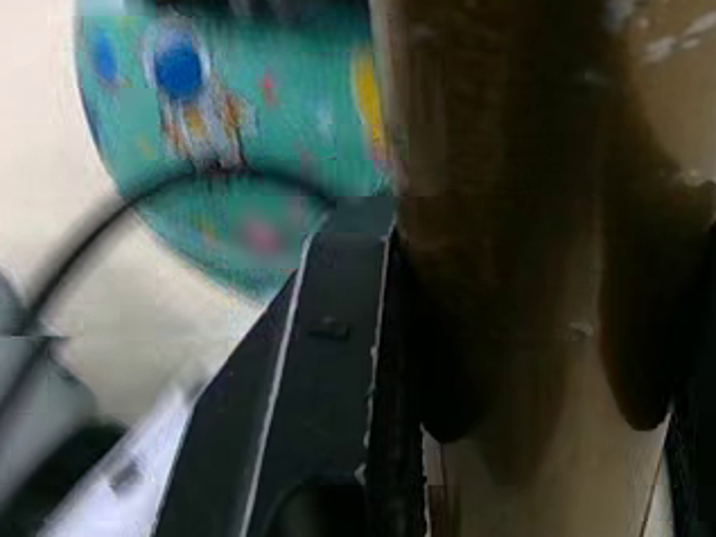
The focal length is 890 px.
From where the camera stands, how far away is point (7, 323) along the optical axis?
21.7cm

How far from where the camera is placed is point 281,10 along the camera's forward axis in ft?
0.569

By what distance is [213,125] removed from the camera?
20.0 centimetres

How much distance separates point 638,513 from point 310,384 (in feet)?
0.168

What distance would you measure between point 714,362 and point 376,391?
0.099 feet

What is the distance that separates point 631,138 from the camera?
58 millimetres

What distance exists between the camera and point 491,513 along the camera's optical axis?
91mm

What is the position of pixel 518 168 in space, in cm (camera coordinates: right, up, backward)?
(1.1, 0.7, -6.0)

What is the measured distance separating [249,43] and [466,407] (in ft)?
0.414

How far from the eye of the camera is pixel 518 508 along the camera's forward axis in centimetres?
8.9

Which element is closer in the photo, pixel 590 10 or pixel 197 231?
pixel 590 10

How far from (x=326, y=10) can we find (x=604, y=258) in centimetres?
12.3

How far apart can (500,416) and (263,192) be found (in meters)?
0.133

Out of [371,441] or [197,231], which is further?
[197,231]

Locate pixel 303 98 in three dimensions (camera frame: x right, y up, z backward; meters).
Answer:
(-0.011, 0.036, -0.187)

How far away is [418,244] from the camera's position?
71 mm

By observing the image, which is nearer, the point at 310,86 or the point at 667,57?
the point at 667,57

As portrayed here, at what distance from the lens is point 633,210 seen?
62mm

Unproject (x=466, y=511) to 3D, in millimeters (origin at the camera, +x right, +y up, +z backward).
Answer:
(11, -25, -94)

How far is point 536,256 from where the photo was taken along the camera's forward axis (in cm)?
6.5

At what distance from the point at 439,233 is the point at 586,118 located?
1.6 cm
